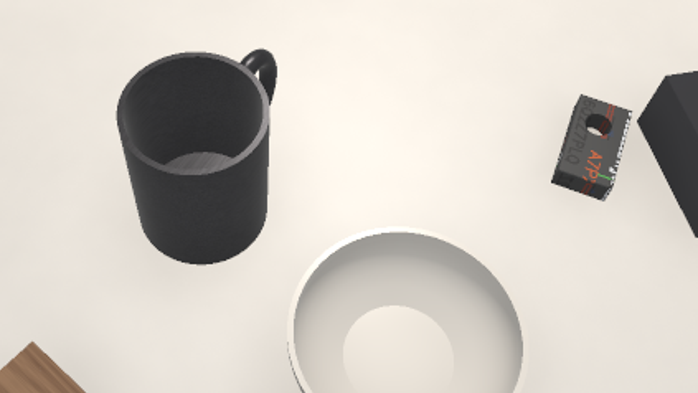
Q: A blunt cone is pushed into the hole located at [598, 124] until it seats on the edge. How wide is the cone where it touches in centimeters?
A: About 1.6 centimetres.
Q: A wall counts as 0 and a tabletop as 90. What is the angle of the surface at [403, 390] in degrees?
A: About 90°.
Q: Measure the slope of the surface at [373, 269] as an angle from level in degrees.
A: About 41°.
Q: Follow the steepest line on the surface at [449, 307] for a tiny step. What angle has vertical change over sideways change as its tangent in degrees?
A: About 29°.
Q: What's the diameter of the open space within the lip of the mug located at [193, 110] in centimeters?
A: About 6.7 centimetres.
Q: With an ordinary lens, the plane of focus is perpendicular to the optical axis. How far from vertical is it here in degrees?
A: About 59°.
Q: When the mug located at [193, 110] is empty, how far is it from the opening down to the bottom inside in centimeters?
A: About 8.6 centimetres.
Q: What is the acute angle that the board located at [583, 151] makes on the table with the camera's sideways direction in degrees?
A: About 69°.
